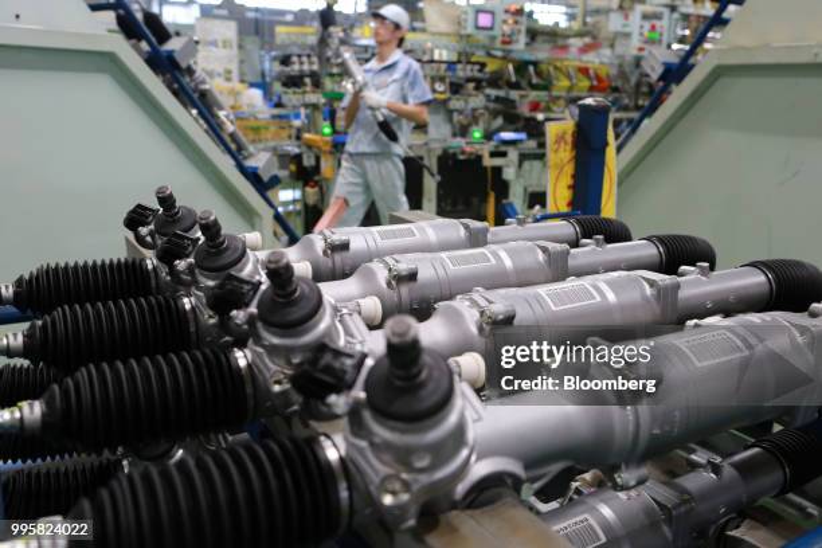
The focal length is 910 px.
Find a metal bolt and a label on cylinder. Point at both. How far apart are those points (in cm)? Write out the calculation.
Metal bolt: pixel (403, 348), depth ≈ 59.1 cm
Label on cylinder: pixel (570, 296), depth ≈ 90.0 cm
Difference in the image plane ≈ 16.4 cm
Depth difference = 90.0 − 59.1 = 30.9 cm
Straight-line distance = √(difference in the image plane² + depth difference²) = √(16.4² + 30.9²) = 35.0 cm
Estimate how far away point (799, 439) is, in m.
0.869
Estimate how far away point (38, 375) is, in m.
0.912
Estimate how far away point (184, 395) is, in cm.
73.6
